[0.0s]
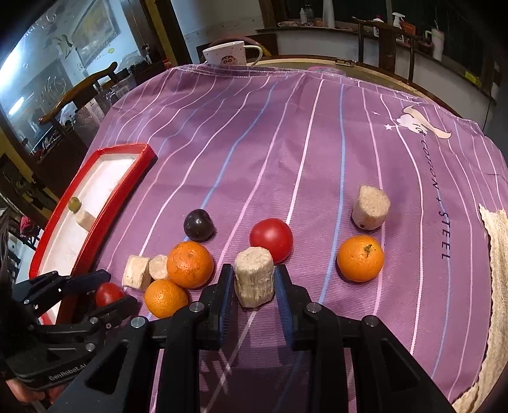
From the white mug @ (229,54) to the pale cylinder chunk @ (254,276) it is 45 cm.
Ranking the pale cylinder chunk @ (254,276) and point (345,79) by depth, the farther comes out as point (345,79).
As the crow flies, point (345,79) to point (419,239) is 38 cm.
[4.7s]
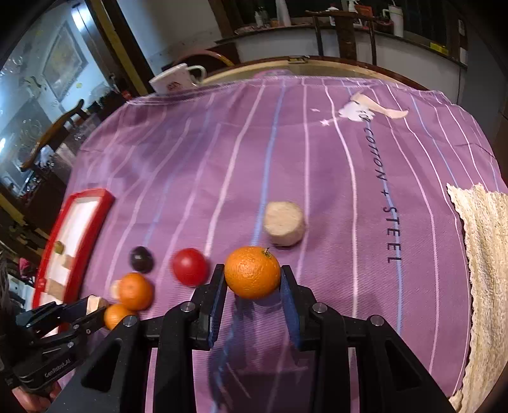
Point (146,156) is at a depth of 31 cm.
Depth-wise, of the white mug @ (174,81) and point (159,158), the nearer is point (159,158).
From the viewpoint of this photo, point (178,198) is 22 cm away.
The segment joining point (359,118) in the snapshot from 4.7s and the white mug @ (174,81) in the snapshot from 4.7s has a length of 40 cm.
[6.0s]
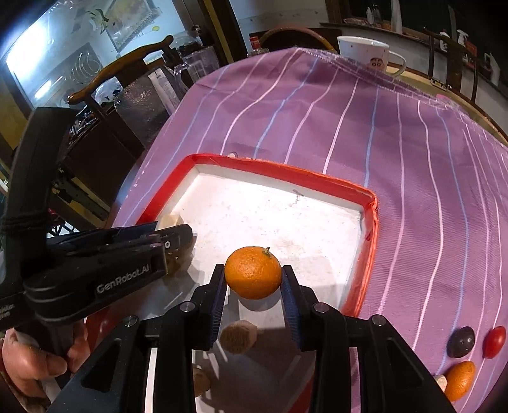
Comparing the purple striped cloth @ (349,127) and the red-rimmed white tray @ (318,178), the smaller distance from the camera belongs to the red-rimmed white tray.
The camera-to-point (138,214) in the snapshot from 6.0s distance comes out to 23 cm.
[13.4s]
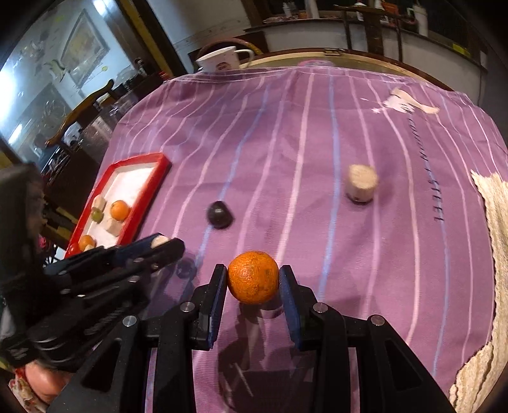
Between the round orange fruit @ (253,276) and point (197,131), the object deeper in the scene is point (197,131).
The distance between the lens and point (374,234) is 15 cm.
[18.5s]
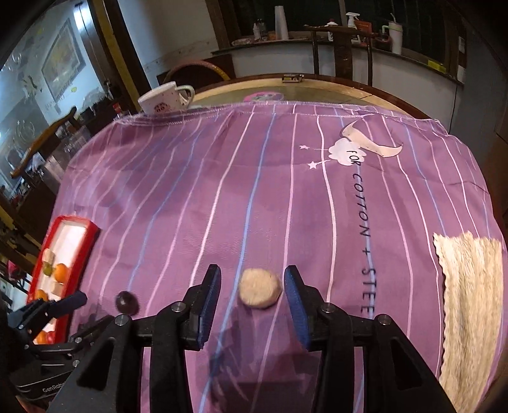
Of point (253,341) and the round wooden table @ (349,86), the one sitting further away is the round wooden table @ (349,86).
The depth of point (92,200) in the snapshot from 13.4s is 32 cm.
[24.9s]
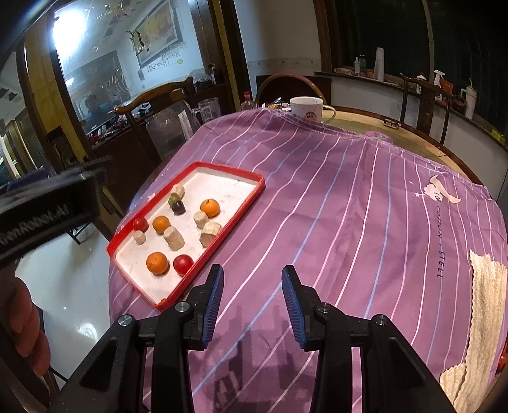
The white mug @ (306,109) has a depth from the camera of 48 cm.
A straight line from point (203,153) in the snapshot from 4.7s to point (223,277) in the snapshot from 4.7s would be 19 cm long.
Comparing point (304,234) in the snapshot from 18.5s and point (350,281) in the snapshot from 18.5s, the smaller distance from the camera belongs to point (350,281) in the snapshot from 18.5s.
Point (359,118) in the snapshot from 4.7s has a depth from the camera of 20 cm.
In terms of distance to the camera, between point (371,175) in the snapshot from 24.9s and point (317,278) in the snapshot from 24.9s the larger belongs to point (371,175) in the snapshot from 24.9s.
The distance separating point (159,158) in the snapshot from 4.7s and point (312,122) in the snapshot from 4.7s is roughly 24 cm.
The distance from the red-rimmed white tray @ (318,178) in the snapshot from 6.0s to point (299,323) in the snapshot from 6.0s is 11 cm.
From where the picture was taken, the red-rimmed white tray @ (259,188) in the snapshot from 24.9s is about 35 cm away.
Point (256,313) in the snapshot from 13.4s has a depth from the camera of 15 cm.
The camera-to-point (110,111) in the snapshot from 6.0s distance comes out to 69 cm.
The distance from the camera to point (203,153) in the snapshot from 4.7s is 25 cm.
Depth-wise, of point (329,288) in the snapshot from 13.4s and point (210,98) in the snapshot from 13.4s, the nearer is point (329,288) in the snapshot from 13.4s.
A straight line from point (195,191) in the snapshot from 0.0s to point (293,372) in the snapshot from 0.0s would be 19 cm long.
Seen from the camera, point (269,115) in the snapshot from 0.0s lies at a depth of 25 cm.
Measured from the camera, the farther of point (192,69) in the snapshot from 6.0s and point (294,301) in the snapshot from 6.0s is point (192,69) in the snapshot from 6.0s.
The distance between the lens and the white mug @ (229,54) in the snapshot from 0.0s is 32 cm.
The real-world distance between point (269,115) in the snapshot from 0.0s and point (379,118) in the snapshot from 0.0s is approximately 17 cm.
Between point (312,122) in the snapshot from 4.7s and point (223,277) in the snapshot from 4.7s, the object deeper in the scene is point (312,122) in the snapshot from 4.7s.
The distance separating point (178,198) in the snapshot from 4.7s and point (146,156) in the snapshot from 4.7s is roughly 16 cm.
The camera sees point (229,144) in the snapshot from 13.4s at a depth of 27 cm.
